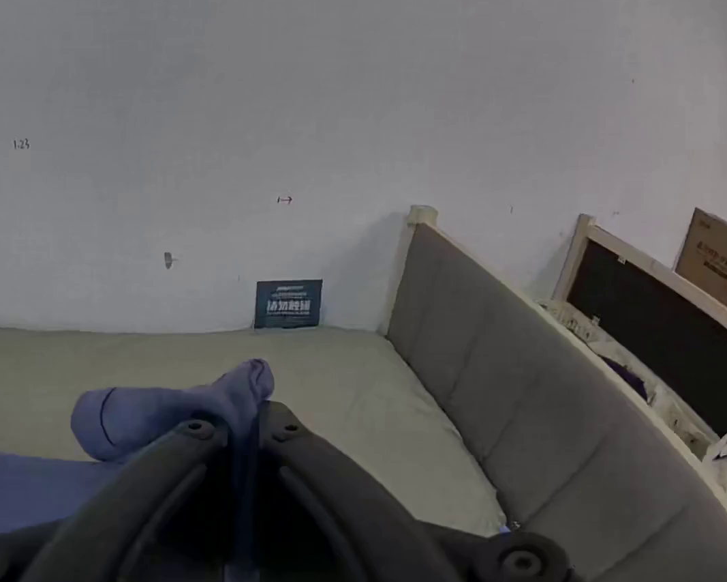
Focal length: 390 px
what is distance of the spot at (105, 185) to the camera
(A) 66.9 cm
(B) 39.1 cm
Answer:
A
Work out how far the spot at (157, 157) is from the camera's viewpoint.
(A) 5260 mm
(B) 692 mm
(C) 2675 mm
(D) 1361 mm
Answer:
B
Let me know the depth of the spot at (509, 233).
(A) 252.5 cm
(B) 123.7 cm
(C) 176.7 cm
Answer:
B
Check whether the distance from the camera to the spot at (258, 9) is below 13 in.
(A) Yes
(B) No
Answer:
B
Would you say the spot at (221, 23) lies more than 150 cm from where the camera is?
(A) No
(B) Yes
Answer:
A
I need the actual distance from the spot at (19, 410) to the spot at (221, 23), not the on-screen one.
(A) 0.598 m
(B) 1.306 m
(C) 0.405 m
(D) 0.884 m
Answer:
D
